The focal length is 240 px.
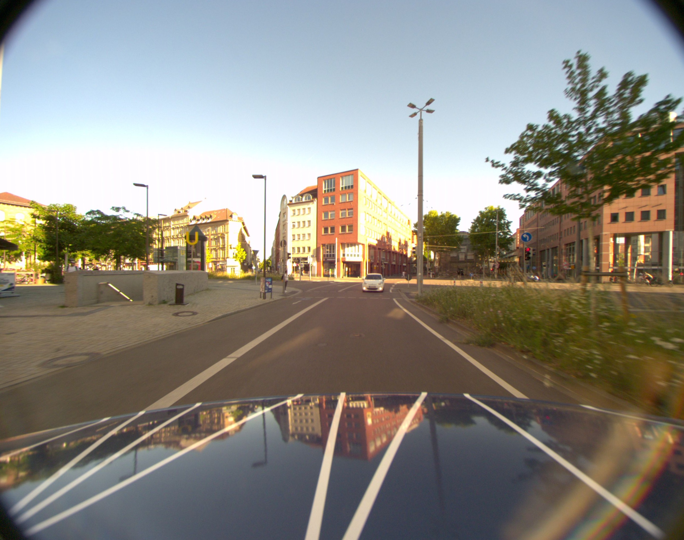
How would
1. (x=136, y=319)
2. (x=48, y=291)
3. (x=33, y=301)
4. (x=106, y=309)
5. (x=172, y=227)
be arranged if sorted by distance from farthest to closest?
1. (x=172, y=227)
2. (x=48, y=291)
3. (x=33, y=301)
4. (x=106, y=309)
5. (x=136, y=319)

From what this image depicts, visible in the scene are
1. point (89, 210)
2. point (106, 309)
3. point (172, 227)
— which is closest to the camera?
point (106, 309)

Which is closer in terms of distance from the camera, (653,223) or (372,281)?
(372,281)

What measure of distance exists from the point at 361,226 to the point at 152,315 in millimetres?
43811

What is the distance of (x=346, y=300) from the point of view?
1375cm

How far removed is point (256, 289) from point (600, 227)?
45.7 meters

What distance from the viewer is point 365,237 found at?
2066 inches

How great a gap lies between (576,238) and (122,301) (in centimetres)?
5842

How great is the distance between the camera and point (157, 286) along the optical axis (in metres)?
9.90

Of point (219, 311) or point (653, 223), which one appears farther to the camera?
point (653, 223)

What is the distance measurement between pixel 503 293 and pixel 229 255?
2759 inches

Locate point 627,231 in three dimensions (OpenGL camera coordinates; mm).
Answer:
(37763, 5430, -31916)

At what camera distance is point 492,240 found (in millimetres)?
55236

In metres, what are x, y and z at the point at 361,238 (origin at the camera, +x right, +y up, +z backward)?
(3.78, 7.08, -50.19)

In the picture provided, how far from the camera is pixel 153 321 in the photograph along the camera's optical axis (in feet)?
26.3

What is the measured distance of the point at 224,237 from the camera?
6767cm

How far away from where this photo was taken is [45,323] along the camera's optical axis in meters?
7.09

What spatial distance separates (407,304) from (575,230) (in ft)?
156

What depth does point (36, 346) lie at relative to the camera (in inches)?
212

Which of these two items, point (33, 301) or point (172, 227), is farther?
point (172, 227)

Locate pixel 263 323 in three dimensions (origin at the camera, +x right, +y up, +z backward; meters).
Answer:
(-2.73, -1.74, -8.23)

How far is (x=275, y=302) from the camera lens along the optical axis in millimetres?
13843

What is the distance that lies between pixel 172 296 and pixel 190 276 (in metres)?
3.05
